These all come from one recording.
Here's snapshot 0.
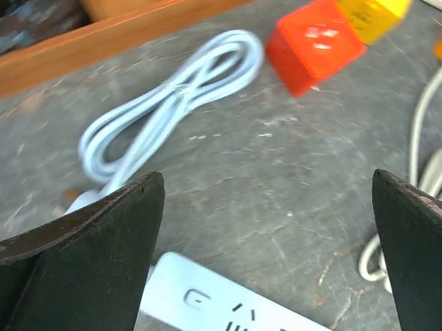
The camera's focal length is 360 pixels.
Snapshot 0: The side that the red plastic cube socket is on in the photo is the right.
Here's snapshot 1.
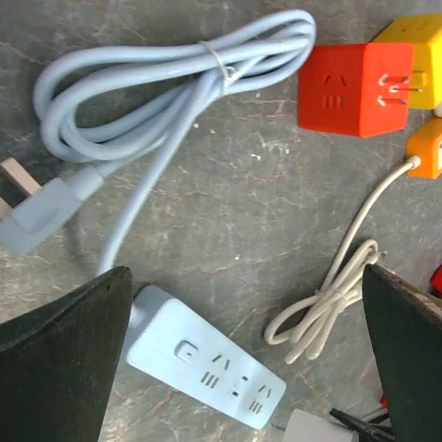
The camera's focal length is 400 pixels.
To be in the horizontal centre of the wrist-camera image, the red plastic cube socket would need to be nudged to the left.
